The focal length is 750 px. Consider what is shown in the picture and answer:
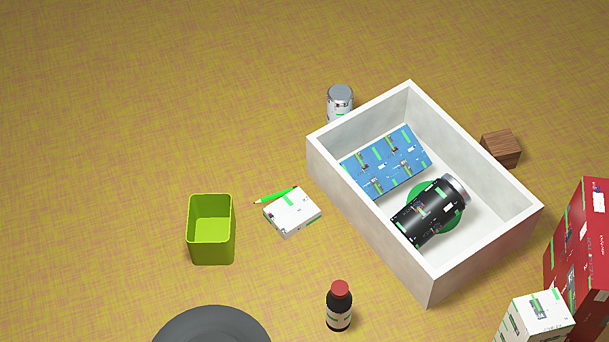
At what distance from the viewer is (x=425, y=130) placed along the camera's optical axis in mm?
1551

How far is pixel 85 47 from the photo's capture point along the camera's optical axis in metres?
1.765

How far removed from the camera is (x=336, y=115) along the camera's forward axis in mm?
1511

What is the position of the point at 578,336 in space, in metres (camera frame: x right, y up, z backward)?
(0.446, -0.271, -1.217)

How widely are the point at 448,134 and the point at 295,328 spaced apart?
487 millimetres

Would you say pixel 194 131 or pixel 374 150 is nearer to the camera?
pixel 374 150

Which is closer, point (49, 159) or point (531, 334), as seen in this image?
point (531, 334)

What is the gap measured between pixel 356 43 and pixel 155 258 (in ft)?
2.313

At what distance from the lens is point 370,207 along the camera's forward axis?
1346 mm

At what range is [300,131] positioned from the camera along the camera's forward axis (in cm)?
160.5

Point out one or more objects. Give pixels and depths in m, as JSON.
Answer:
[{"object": "jar", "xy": [431, 210], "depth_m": 1.360}, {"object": "bin", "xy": [211, 228], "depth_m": 1.463}, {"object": "bottle", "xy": [338, 307], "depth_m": 1.258}, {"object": "box", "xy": [291, 213], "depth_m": 1.454}]

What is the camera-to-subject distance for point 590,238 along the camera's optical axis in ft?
3.717

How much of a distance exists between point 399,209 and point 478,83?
394 millimetres

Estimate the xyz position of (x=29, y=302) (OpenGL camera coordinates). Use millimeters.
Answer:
(-508, -243, -1380)

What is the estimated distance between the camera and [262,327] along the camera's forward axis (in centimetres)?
132.8

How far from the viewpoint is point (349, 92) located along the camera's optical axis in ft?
4.889

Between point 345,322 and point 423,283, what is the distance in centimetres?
15.2

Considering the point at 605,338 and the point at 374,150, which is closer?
the point at 605,338
